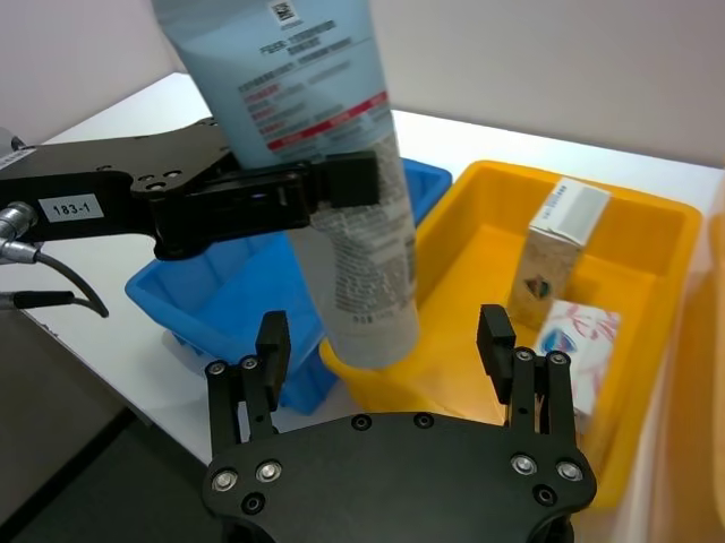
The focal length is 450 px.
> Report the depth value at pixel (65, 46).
73.0 cm
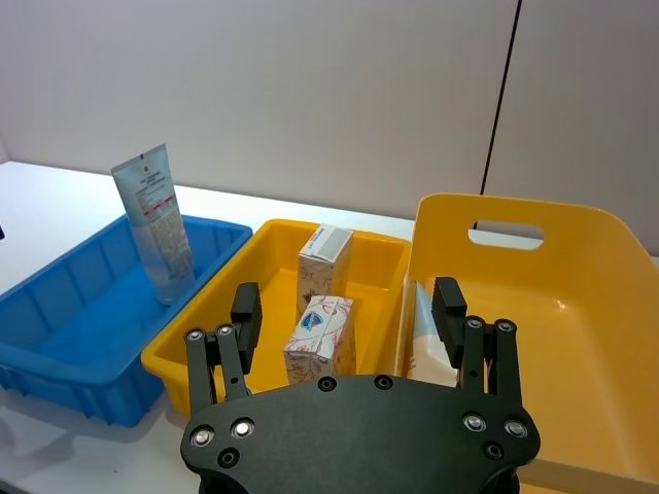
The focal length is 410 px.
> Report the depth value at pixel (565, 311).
45.6 cm
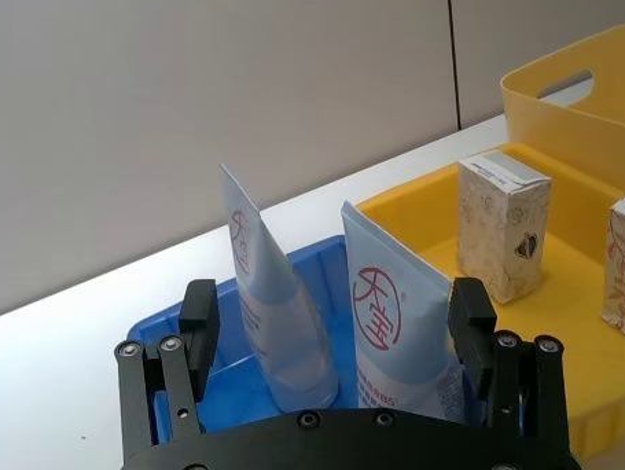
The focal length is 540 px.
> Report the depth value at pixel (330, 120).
58.9 cm
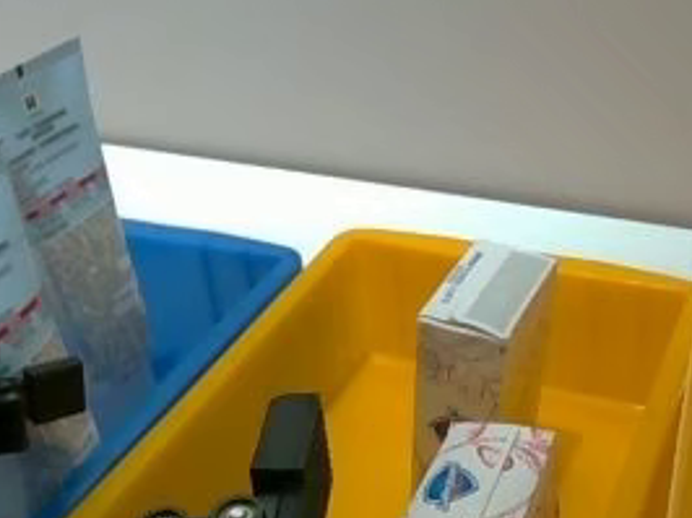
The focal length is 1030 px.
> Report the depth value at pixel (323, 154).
70.4 cm
